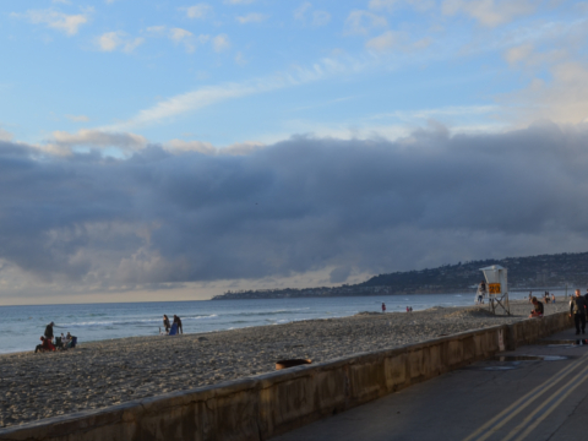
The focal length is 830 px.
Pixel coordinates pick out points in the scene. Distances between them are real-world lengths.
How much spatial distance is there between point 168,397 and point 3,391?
45.5ft

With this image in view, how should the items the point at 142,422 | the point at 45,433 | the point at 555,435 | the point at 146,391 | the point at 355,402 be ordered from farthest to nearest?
the point at 146,391 > the point at 355,402 > the point at 555,435 > the point at 142,422 > the point at 45,433

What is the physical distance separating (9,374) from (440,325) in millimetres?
33452

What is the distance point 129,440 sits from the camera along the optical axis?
26.8 feet

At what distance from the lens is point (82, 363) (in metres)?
31.1

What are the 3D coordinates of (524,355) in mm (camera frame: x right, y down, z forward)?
(6558, 3851, 23581)

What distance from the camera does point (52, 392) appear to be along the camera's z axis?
67.2ft

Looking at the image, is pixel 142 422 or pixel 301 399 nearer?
pixel 142 422

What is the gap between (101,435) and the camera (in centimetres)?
780

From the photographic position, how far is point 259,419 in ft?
35.0

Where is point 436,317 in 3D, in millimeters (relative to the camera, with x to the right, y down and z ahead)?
(12196, 8342, 71029)

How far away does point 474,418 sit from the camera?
468 inches

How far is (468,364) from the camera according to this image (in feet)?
69.2

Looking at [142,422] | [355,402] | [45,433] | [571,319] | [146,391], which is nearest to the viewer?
[45,433]

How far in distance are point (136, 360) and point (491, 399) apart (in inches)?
784

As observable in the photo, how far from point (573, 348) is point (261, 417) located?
18.1 meters

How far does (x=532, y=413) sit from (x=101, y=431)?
6.90 meters

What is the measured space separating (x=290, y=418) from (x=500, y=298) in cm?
5520

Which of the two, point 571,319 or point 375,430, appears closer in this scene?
point 375,430

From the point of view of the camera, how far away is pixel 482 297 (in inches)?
2967

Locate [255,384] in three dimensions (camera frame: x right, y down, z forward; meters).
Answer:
(-0.50, 2.11, 10.71)

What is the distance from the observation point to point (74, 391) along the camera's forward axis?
2059 centimetres

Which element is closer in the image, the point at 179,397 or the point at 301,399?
the point at 179,397
